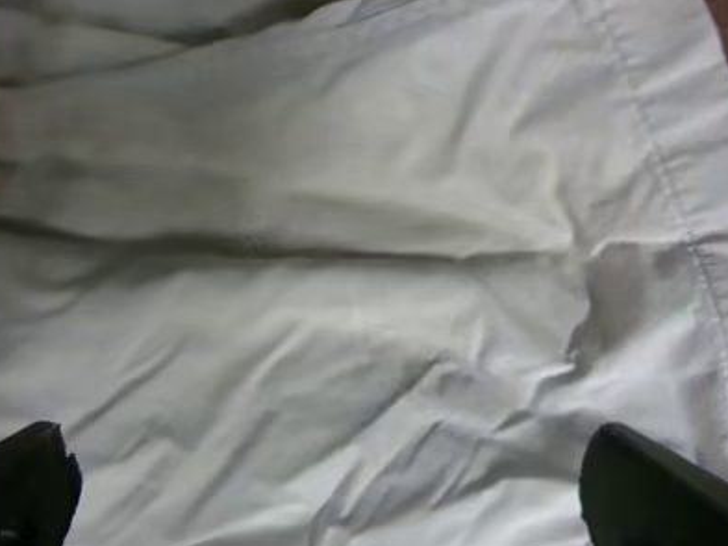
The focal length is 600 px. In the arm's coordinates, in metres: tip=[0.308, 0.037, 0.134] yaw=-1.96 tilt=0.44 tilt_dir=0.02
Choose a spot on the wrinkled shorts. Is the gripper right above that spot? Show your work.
Wrinkled shorts: at (332, 274)
Where the gripper would land: (395, 315)
Error right in the image ~ -0.025 m
Error up in the image ~ 0.014 m
Image right, in the arm's axes = (cos(yaw), sin(yaw)) = (cos(-1.96), sin(-1.96)) = (-0.379, -0.925)
Image up, in the arm's axes = (-sin(yaw), cos(yaw)) = (0.925, -0.379)
Move = error right * image right + error up * image up = -0.025 * (-0.379, -0.925) + 0.014 * (0.925, -0.379) = (0.022, 0.018) m
Goal = tip + move = (0.308, 0.037) + (0.022, 0.018) = (0.330, 0.055) m
Length of the move = sqrt(0.022**2 + 0.018**2) = 0.028 m
Lined up (within 0.02 m)? 0.028 >= 0.02, so no
